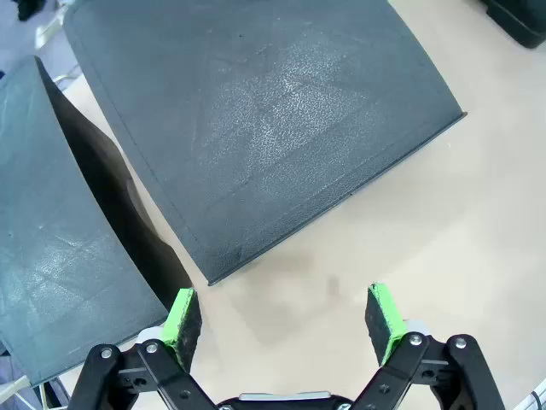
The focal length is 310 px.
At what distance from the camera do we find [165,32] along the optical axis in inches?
7.04

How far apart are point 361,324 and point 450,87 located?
23.0cm

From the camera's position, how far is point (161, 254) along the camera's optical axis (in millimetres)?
261

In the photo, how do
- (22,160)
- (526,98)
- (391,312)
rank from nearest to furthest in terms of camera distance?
(391,312), (22,160), (526,98)

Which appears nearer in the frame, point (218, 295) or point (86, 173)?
point (86, 173)

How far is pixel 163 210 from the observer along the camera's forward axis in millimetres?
191

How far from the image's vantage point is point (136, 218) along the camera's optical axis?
257 millimetres

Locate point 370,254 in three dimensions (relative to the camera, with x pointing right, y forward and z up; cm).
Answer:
(7.9, 23.9, -3.8)

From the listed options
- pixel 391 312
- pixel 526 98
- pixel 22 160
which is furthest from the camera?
pixel 526 98

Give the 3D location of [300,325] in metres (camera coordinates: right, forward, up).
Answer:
(0.023, 0.241, -0.097)

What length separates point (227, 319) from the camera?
250mm

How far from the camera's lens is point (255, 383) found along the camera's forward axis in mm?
241

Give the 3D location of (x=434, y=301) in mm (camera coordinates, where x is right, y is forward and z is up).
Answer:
(136, 226, -78)

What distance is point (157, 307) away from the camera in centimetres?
19.6

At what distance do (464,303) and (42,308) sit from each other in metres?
0.360

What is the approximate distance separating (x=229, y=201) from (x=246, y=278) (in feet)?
0.290

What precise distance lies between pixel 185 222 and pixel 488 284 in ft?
0.834

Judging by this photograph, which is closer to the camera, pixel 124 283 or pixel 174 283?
pixel 124 283

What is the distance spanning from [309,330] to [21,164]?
272 millimetres

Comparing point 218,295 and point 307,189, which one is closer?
point 307,189

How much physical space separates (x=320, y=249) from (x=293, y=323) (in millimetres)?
65

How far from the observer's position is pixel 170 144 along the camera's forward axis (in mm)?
186

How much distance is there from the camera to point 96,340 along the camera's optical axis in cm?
20.0
